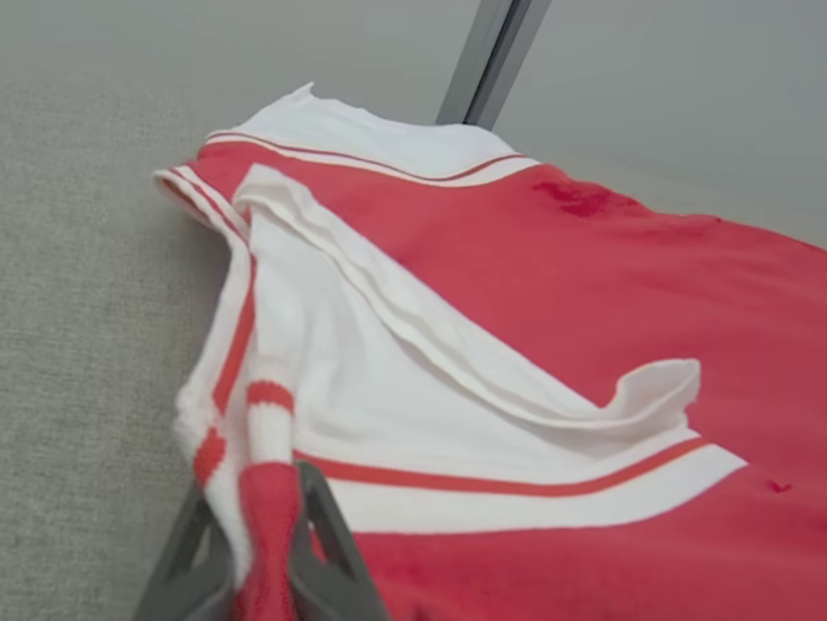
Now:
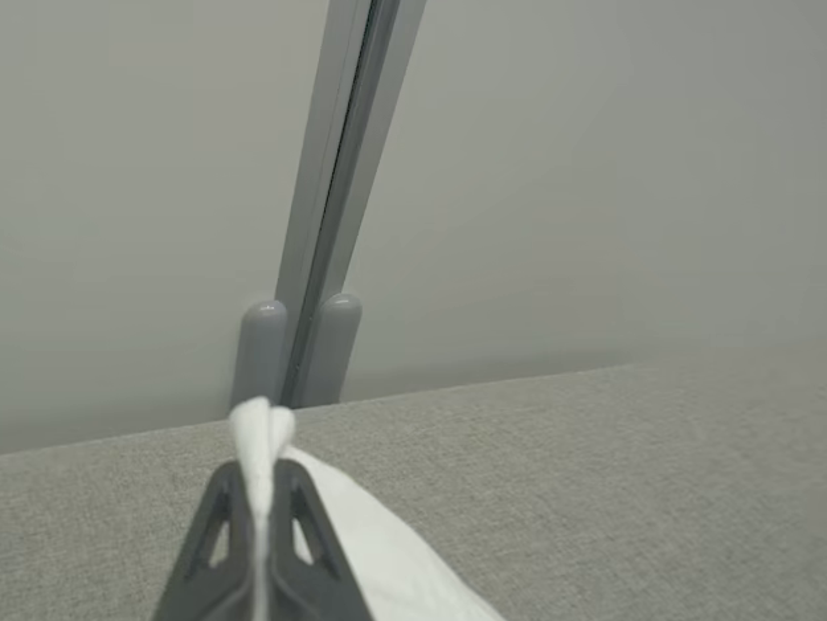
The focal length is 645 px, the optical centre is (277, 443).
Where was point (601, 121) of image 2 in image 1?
[683, 19]
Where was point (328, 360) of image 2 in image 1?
hidden
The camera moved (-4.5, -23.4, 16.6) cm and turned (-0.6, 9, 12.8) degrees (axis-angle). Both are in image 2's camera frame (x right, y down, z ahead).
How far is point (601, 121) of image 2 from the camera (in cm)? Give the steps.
In image 1: (683, 19)
Lens distortion: too large to triangulate
Depth ≈ 45.2 cm
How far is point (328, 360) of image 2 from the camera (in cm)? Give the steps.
In image 1: hidden, so can't triangulate
Depth ≈ 54.7 cm
